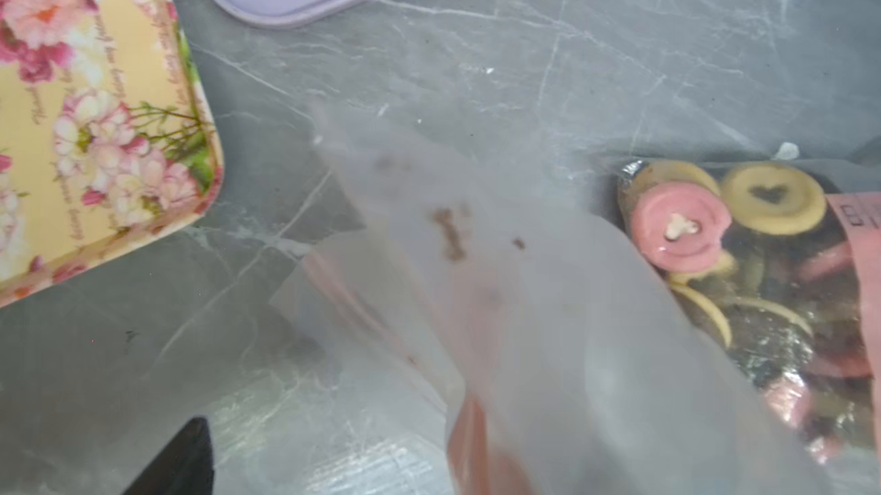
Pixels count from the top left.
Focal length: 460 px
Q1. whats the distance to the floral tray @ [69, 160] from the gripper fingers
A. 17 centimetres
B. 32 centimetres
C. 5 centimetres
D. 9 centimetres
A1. A

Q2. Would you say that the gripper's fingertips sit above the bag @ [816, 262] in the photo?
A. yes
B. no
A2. B

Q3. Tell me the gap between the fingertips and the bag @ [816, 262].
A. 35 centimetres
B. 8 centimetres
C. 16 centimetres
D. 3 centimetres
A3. C

